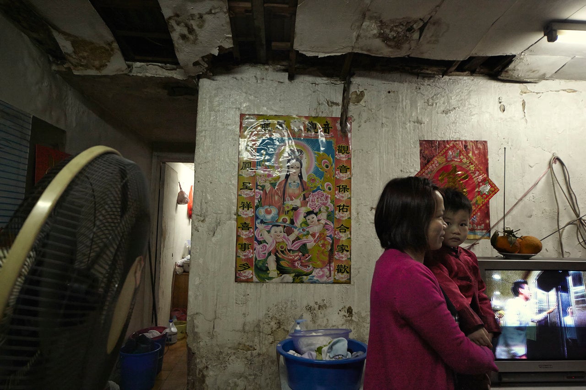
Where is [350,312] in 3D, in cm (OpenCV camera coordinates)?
(39, 81, 230)

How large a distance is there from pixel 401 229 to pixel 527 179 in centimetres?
186

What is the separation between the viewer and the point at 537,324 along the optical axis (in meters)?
1.94

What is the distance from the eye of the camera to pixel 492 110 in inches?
99.0

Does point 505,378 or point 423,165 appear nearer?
point 505,378

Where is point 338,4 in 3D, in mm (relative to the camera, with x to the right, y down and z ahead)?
(253, -1071, 1881)

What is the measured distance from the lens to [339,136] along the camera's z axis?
2.42 meters

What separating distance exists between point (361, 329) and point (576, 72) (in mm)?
2462

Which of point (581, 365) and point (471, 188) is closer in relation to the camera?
point (581, 365)

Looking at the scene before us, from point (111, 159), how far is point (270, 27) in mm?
1841

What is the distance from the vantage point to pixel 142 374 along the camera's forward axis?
9.73ft

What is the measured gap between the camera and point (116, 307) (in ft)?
2.14

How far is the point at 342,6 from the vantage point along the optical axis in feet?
6.22

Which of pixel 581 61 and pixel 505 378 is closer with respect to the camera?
pixel 505 378

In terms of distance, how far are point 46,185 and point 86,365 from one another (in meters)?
0.32

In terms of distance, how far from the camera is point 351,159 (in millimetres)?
2422

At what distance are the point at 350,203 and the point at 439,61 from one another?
4.04 feet

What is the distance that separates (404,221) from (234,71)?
1766 mm

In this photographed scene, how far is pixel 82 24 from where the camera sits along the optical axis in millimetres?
2039

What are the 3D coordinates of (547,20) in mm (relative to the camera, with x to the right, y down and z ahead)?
(1475, -1014, 1944)

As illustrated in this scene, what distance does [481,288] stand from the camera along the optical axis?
1.82m
